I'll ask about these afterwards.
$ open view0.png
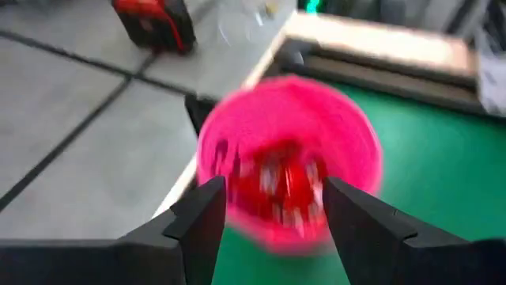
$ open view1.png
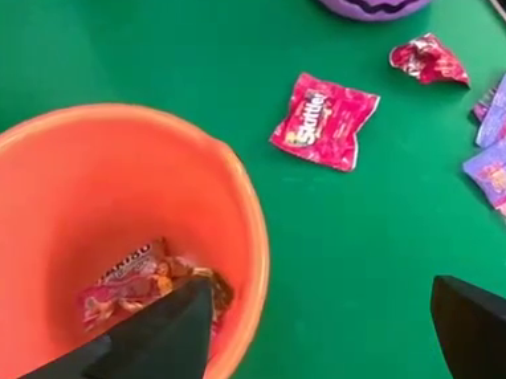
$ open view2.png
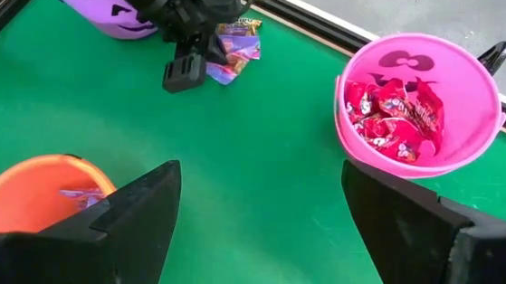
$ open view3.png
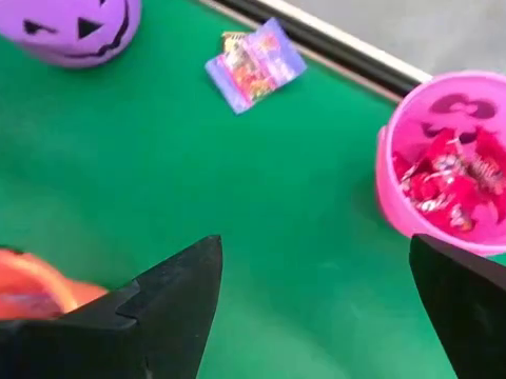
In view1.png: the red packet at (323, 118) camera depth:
36.7 cm
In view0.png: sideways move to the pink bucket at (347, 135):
7.6 cm right
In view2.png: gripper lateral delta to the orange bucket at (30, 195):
24.0 cm left
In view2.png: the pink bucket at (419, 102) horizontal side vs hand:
right
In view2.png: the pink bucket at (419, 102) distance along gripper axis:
24.3 cm
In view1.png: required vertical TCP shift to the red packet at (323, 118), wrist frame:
0.9 cm up
